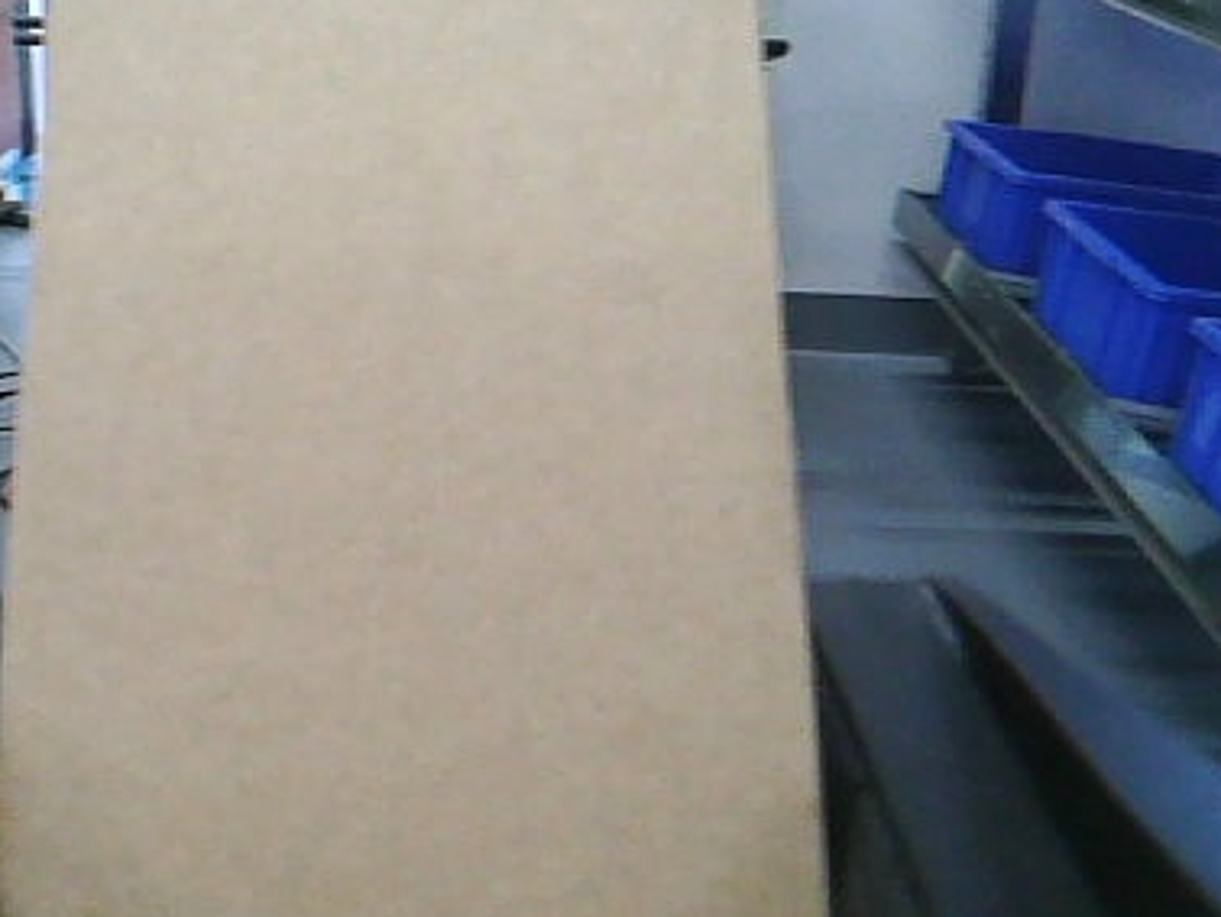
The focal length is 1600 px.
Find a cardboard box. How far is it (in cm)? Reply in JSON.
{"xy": [403, 338], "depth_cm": 9.1}
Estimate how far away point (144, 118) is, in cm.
9.3
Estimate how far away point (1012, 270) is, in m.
2.22
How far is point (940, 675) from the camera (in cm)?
9.1
